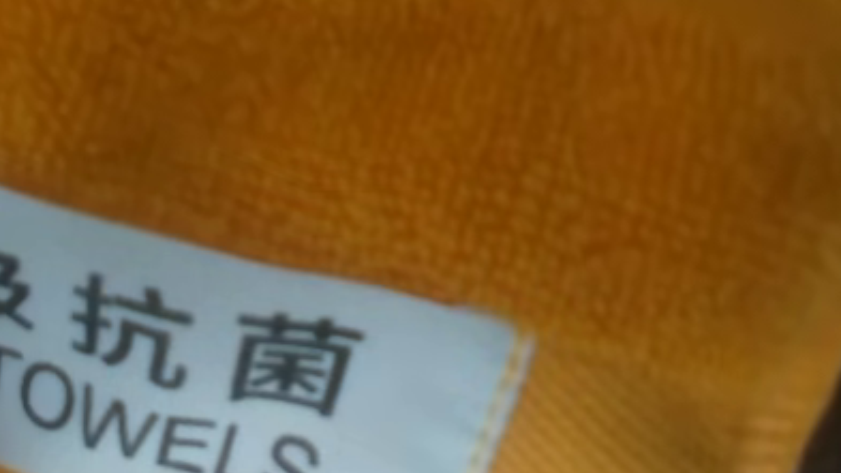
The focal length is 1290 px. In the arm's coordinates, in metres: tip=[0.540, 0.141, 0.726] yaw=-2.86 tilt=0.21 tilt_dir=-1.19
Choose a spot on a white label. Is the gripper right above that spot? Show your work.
White label: pixel (58, 373)
Spot straight below the gripper: (360, 437)
Gap right in the picture ≈ -0.024 m
Gap up in the picture ≈ 0.014 m
Picture right, in the arm's axes = (cos(yaw), sin(yaw)) = (cos(-2.86), sin(-2.86)) = (-0.961, -0.278)
Picture up, in the arm's axes = (-sin(yaw), cos(yaw)) = (0.278, -0.961)
Move = gap right × picture right + gap up × picture up = -0.024 × (-0.961, -0.278) + 0.014 × (0.278, -0.961) = (0.027, -0.007) m
Target = tip + move = (0.540, 0.141) + (0.027, -0.007) = (0.567, 0.134) m
Distance to move = √(0.027² + (-0.007)²) = 0.028 m
Lined up (within 0.02 m)? 0.028 ≥ 0.02, so no
